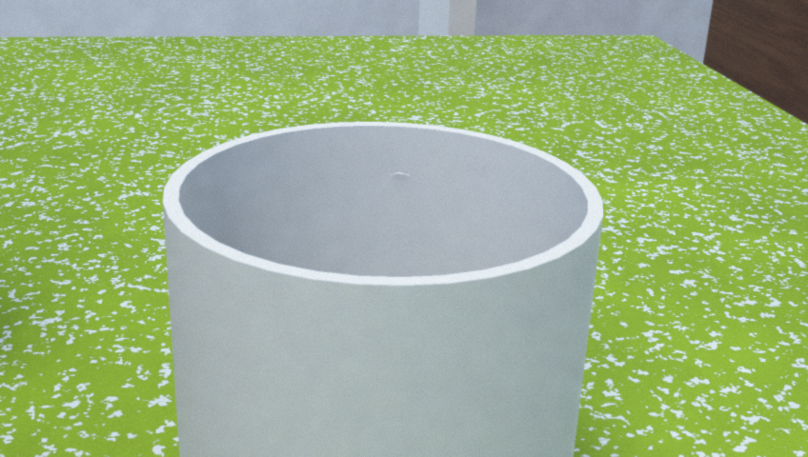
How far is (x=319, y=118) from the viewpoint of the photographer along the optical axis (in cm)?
52.5

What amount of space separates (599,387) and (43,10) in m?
2.180

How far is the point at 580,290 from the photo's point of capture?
7.49 inches

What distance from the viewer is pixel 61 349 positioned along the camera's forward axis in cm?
30.4

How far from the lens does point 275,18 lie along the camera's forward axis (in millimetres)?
2385

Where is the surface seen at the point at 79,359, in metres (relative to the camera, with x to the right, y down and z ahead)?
(-0.097, 0.039, 0.299)

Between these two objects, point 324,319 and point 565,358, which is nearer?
point 324,319

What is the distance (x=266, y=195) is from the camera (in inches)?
9.43

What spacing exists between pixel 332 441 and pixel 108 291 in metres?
0.183

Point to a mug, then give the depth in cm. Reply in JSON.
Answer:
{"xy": [377, 335], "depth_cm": 17.0}

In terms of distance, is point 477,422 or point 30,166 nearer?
point 477,422

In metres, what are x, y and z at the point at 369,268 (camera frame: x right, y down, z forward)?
(-0.009, 0.010, 0.260)

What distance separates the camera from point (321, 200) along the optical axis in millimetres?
249

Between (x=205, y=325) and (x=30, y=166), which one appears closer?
(x=205, y=325)

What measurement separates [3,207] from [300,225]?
0.205m

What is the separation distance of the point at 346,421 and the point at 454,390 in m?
0.020

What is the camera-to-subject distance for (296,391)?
0.177m

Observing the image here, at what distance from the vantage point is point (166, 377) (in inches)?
11.50
